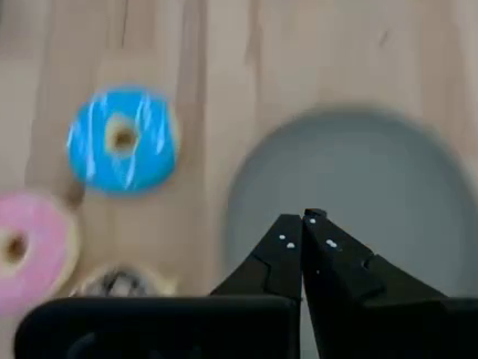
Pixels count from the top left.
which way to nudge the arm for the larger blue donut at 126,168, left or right left
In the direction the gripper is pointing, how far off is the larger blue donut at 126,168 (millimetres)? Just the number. 142
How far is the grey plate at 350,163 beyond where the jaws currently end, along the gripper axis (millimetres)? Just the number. 174
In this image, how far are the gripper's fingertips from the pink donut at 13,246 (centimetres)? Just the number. 23.8
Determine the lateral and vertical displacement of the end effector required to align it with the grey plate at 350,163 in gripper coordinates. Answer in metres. right: 0.058; down: 0.048
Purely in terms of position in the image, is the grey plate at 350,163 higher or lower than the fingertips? higher
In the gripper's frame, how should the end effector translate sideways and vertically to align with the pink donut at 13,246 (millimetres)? left: 187; down: 89
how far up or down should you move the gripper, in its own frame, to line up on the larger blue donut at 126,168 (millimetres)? down: 40
